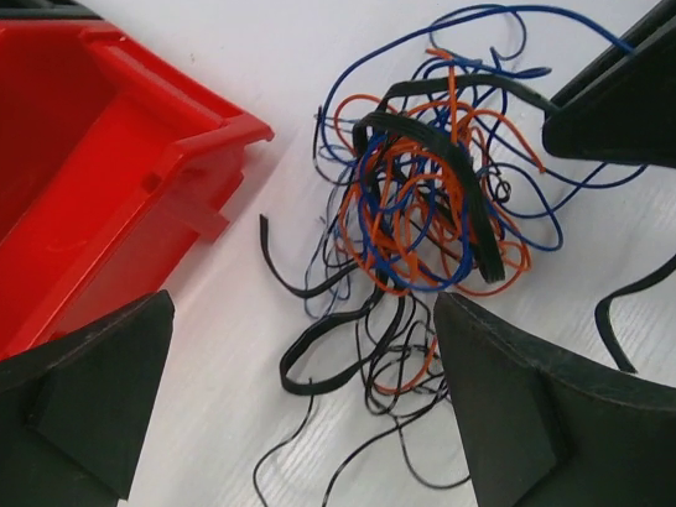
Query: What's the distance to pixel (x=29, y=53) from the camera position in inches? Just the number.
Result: 8.8
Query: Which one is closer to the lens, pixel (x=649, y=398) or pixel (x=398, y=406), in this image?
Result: pixel (x=649, y=398)
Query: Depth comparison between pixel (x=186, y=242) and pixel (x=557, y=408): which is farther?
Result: pixel (x=186, y=242)
